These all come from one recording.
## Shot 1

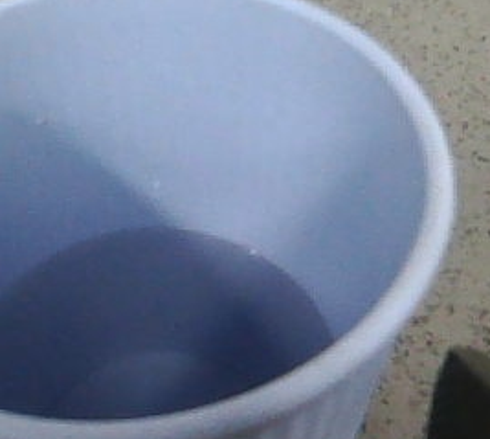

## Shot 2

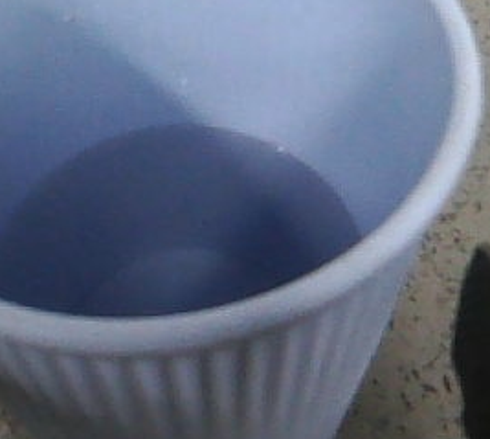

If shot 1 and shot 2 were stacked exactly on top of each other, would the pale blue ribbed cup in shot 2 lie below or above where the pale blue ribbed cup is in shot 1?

above

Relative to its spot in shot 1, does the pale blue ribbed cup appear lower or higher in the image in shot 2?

higher

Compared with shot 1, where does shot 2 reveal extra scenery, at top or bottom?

bottom

